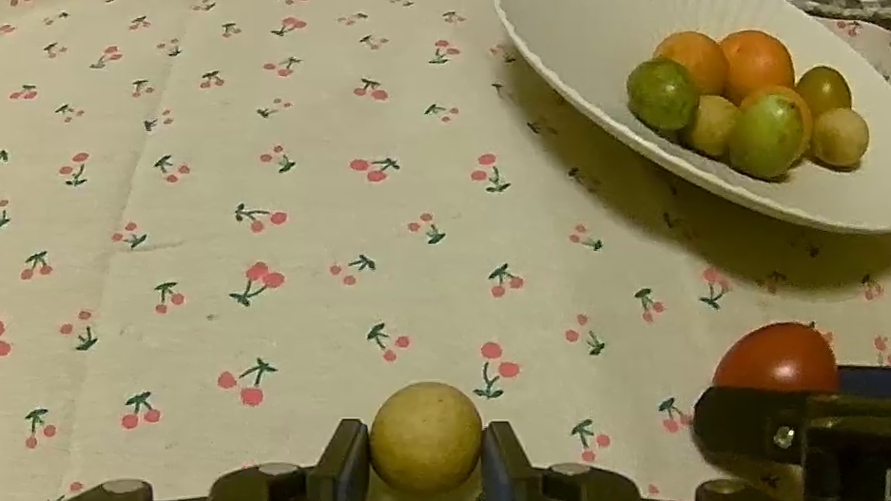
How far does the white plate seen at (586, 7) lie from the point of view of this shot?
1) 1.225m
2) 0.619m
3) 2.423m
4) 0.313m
4) 0.313m
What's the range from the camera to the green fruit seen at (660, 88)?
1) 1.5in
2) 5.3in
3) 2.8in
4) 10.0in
4) 10.0in
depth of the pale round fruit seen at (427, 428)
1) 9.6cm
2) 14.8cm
2) 14.8cm
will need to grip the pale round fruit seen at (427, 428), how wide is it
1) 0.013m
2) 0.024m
2) 0.024m
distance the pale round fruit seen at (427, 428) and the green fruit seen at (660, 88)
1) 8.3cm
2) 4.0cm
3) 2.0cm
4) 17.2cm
4) 17.2cm
